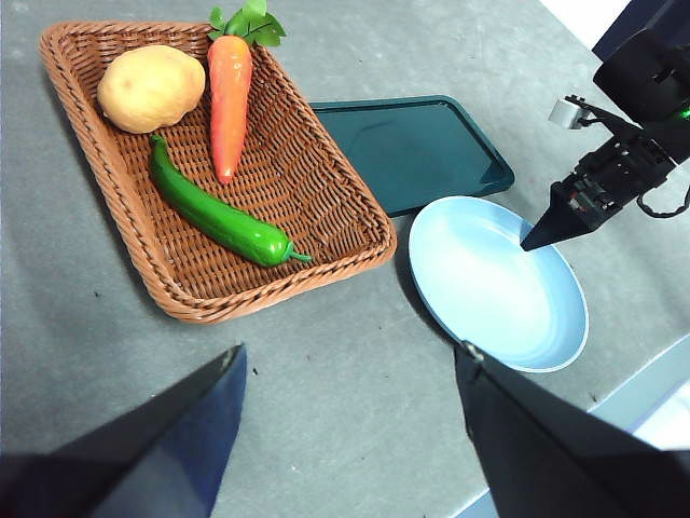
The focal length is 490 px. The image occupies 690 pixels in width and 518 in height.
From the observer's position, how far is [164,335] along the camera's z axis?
0.35 m

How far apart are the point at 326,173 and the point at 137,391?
0.23 meters

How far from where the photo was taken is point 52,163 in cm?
39.0

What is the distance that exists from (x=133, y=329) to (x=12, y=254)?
9.8cm

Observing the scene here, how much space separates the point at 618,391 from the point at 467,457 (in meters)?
0.20

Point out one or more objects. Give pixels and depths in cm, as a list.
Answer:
- dark tray (422, 140): 58.8 cm
- wicker basket (372, 227): 39.9 cm
- dark-green pepper (216, 216): 37.3 cm
- carrot (229, 103): 42.5 cm
- plate (485, 280): 49.5 cm
- potato (151, 86): 39.2 cm

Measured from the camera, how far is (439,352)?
16.82 inches

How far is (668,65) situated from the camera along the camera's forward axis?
366mm

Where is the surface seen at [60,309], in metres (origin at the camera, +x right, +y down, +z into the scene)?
(-0.196, 0.033, 0.330)

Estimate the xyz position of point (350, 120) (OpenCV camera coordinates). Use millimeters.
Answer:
(-2, -160, 561)

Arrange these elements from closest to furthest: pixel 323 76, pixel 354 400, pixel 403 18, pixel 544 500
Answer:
pixel 544 500
pixel 354 400
pixel 323 76
pixel 403 18

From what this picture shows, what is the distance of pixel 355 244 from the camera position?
406 mm

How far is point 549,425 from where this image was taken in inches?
3.39

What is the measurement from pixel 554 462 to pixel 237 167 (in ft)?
1.32

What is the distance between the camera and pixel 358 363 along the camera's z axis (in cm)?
39.2

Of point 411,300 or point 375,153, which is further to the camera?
point 375,153

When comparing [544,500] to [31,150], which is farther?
[31,150]

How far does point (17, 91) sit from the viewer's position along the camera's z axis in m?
0.42
